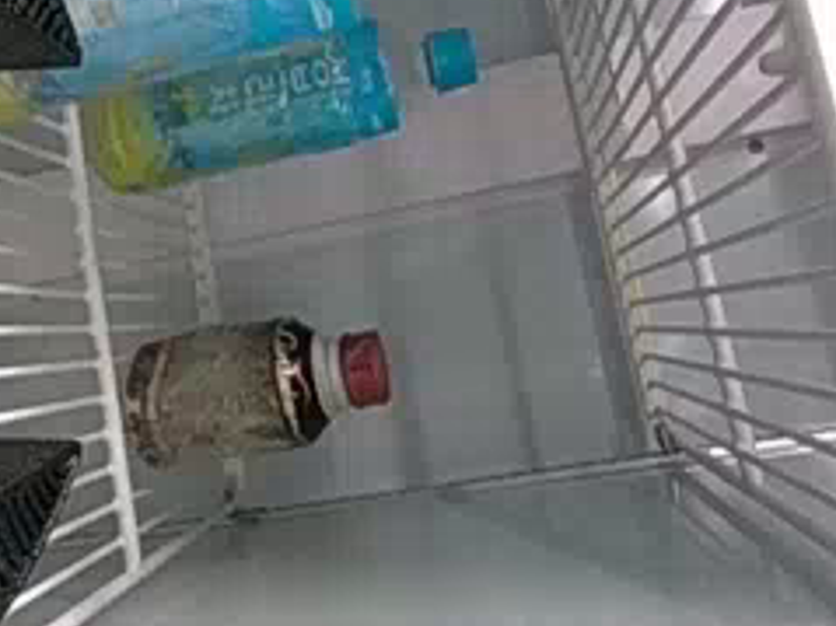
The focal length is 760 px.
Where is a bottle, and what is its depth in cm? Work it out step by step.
Position in the image: (239, 389)
Opposite edges: (127, 405), (387, 368)
Size in pixels = √((387 - 127)² + (405 - 368)²) = 263 px
Actual size ≈ 12.9 cm
Distance = focal length · actual size / size in pixels = 760 · 12.9 / 263 = 37.3 cm
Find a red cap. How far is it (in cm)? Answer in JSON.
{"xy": [365, 354], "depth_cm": 36.8}
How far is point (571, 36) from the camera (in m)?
0.51
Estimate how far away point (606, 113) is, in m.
0.48
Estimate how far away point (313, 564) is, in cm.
36.9
